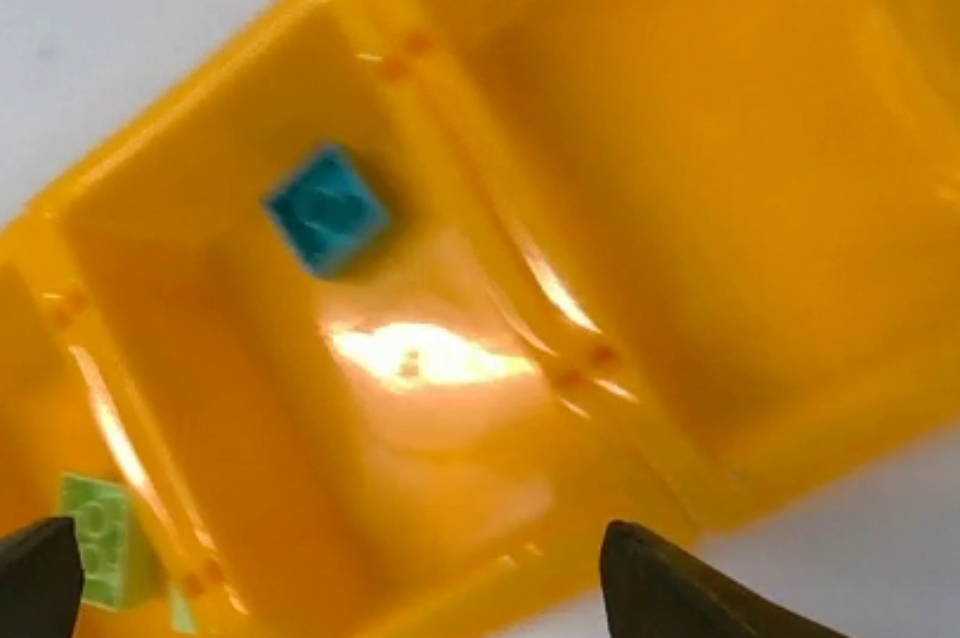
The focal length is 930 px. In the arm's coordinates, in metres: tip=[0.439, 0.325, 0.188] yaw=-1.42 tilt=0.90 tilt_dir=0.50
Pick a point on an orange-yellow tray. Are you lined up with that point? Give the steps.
Orange-yellow tray: pixel (734, 147)
Spot straight below the gripper: (558, 465)
Offset right in the image ≈ 0.051 m
Offset up in the image ≈ 0.094 m
Image right, in the arm's axes = (cos(yaw), sin(yaw)) = (cos(-1.42), sin(-1.42)) = (0.150, -0.989)
Image up, in the arm's axes = (-sin(yaw), cos(yaw)) = (0.989, 0.150)
Move = offset right · image right + offset up · image up = 0.051 · (0.150, -0.989) + 0.094 · (0.989, 0.150) = (0.101, -0.036) m
Target = tip + move = (0.439, 0.325) + (0.101, -0.036) = (0.540, 0.289) m
Length of the move = √(0.101² + (-0.036)²) = 0.107 m
Lined up (within 0.02 m)? 0.107 ≥ 0.02, so no
